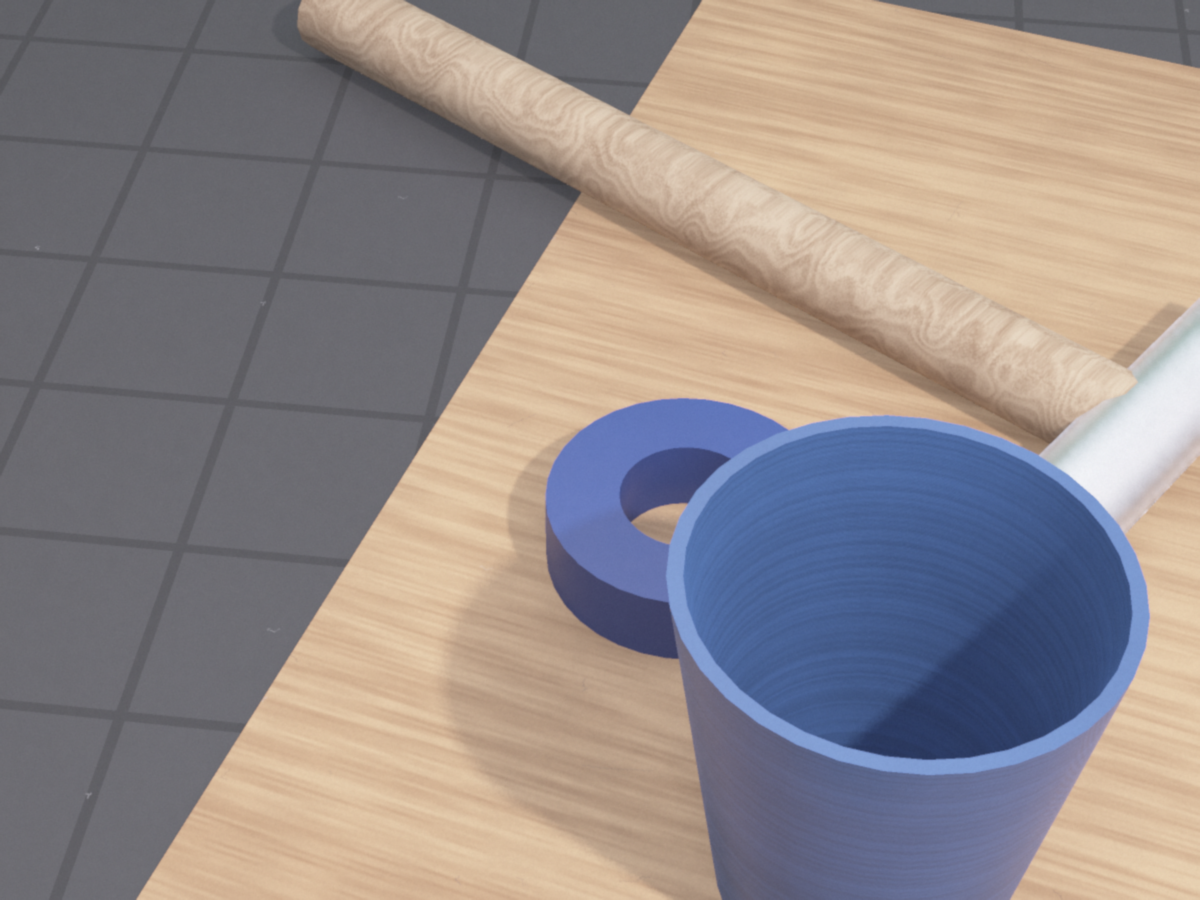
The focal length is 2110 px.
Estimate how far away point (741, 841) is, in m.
0.390
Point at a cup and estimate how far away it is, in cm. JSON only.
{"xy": [895, 653], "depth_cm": 43.4}
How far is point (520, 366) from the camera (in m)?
0.544
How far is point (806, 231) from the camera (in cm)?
54.5
